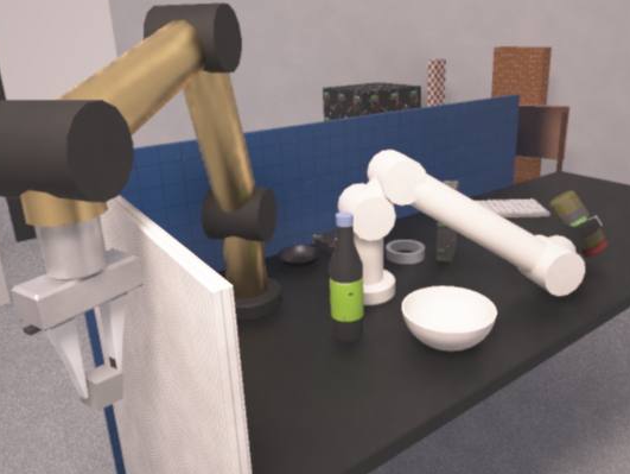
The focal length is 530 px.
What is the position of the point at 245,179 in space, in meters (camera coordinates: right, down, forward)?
(-0.125, -0.104, 0.965)

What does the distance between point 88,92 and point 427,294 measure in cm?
67.8

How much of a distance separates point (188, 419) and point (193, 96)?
18.97 inches

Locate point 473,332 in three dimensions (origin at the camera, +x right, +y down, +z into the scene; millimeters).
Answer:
(261, 155, 861)

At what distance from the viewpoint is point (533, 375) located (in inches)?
76.53

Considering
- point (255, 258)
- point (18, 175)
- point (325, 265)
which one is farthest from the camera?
point (325, 265)

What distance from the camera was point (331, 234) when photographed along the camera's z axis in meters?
1.40

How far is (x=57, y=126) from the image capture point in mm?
512

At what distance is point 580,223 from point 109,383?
38.46 inches

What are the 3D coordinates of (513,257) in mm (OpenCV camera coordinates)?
(391, 40, 1023)

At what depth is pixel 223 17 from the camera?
794 mm

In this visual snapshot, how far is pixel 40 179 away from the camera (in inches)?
20.78

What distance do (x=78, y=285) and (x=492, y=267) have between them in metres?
0.92

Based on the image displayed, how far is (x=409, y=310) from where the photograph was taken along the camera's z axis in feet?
3.21

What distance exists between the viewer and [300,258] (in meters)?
1.32

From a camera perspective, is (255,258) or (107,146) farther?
(255,258)

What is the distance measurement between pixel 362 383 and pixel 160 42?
0.59m

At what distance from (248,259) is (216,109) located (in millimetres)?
307

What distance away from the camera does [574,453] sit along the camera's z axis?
1593 mm

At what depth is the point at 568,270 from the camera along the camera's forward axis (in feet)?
3.26

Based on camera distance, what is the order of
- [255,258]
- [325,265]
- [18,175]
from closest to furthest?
[18,175] → [255,258] → [325,265]

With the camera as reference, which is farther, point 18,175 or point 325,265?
point 325,265

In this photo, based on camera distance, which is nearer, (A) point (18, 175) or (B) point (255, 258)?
(A) point (18, 175)
